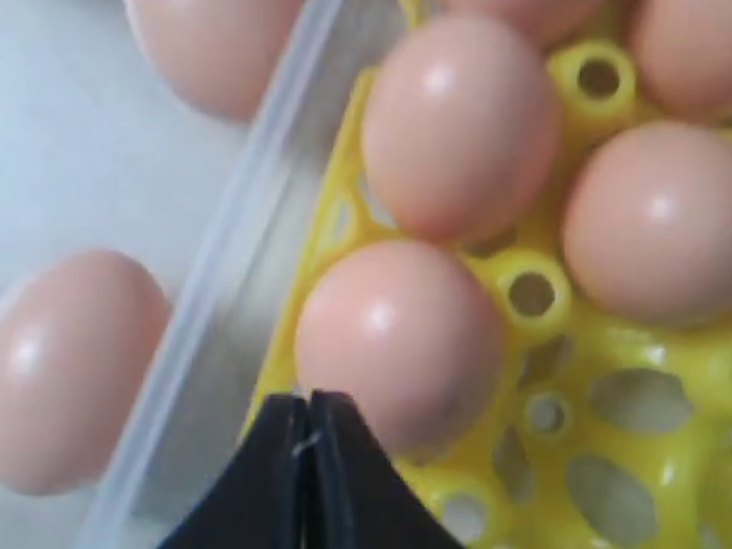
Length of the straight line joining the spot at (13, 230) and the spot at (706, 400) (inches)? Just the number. 7.0
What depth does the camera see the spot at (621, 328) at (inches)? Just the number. 6.8
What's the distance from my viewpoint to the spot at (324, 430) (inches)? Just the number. 4.0
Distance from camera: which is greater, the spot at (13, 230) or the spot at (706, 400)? spot at (13, 230)
